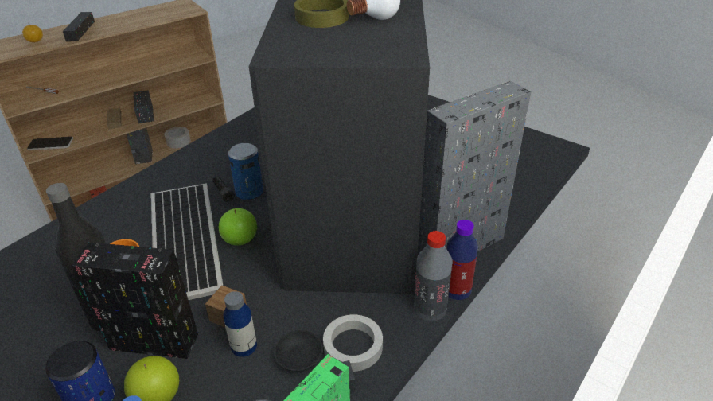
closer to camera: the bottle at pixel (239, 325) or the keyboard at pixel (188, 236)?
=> The bottle.
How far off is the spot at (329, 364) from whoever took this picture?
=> 79.6cm.
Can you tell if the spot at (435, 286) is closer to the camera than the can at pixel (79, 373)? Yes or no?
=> No.
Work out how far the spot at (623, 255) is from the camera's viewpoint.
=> 229.5cm.
